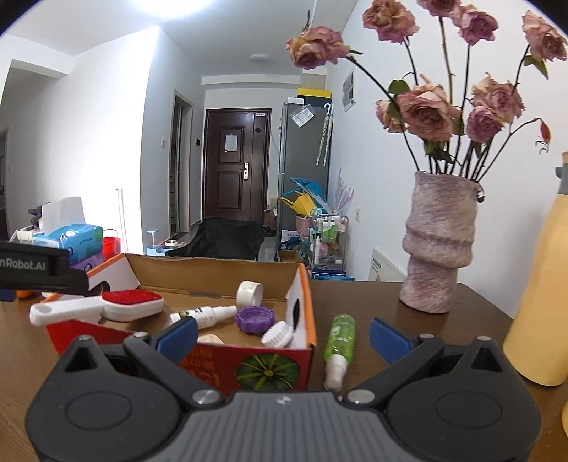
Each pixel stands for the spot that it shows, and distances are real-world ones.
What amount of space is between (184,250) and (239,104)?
3.507m

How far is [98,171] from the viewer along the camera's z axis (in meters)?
2.188

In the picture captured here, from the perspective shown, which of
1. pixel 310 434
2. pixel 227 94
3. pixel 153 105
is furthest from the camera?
pixel 227 94

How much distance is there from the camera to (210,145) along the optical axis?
416.5 centimetres

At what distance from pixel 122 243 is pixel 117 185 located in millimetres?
626

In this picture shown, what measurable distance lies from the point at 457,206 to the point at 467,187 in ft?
0.118

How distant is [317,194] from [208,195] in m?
2.631

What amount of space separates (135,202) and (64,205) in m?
2.310

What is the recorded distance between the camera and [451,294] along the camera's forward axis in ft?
1.295

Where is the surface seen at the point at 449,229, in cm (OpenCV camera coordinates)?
(25.2, -4.1, 35.0)

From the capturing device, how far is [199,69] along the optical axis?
324.4 cm

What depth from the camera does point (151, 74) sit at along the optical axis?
6.591 ft

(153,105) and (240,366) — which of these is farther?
(153,105)

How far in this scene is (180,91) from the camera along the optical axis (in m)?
2.882

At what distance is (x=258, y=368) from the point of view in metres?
0.214

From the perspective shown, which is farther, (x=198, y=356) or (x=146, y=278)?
(x=146, y=278)

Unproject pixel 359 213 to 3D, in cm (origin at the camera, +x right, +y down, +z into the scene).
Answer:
(49.2, -28.5, 170.3)

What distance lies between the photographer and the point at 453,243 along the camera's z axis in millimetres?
352

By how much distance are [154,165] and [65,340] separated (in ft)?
9.509

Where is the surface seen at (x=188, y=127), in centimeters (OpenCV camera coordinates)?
(-147.2, -194.6, 347.2)

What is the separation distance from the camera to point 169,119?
276.3 cm

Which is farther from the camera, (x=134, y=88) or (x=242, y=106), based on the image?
(x=242, y=106)

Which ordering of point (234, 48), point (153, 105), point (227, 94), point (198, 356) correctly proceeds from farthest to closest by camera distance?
point (227, 94) > point (234, 48) > point (153, 105) > point (198, 356)
